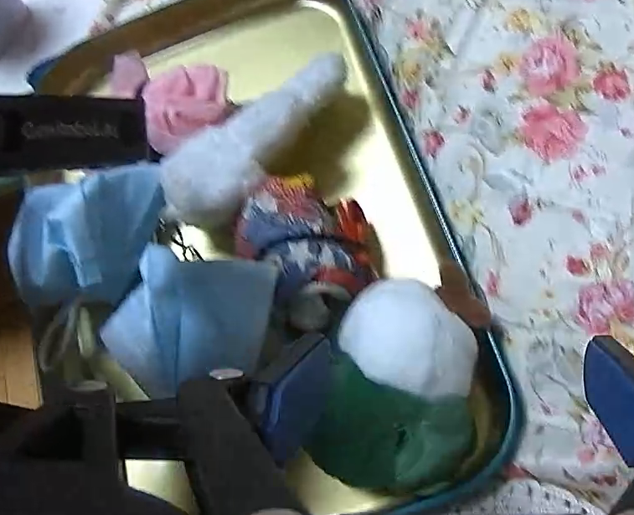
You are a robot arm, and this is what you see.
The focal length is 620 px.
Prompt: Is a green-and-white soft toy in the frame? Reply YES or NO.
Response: YES.

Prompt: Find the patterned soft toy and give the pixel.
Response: (301, 233)

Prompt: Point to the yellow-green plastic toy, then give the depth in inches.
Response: Not in the image.

